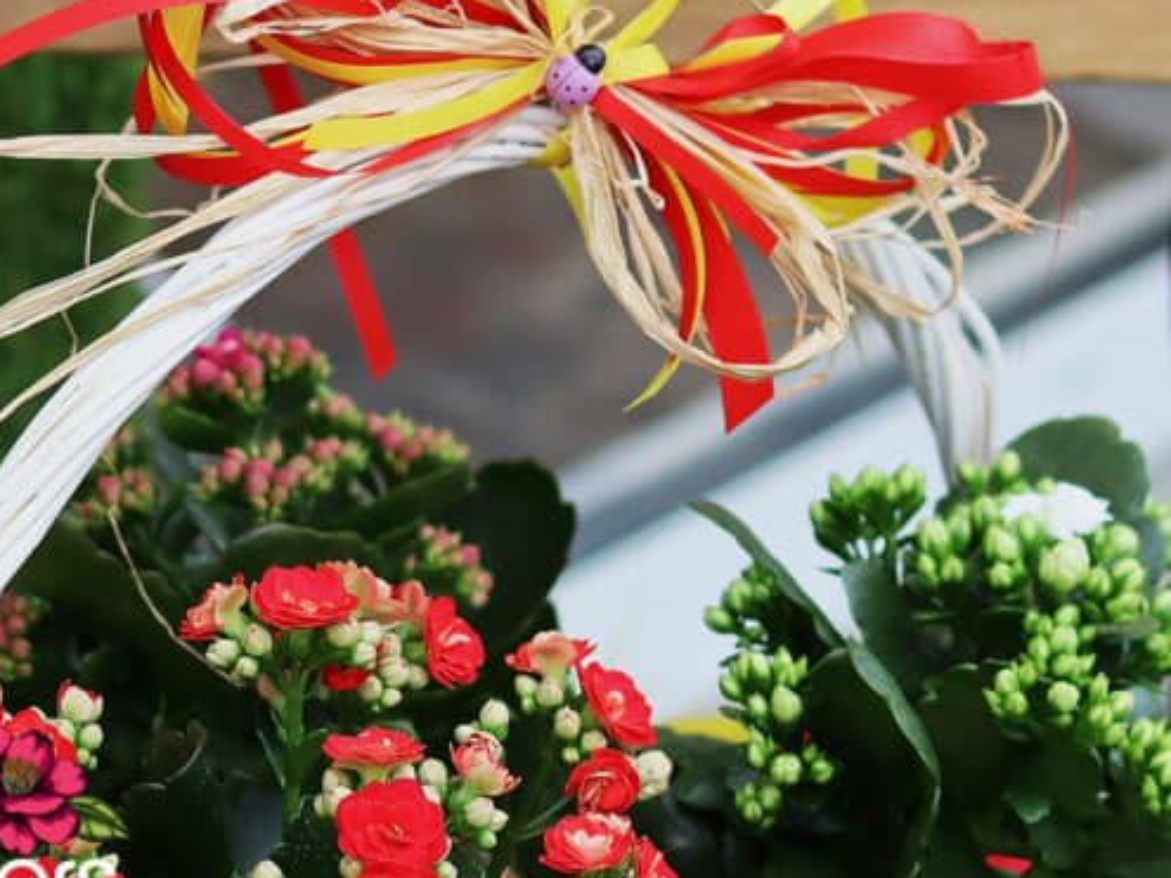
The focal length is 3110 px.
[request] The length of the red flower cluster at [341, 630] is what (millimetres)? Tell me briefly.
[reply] Measured along its longest side, the red flower cluster at [341, 630] is about 43 millimeters.
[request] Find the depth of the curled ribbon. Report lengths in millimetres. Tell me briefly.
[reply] In camera coordinates, the curled ribbon has a depth of 465 millimeters.
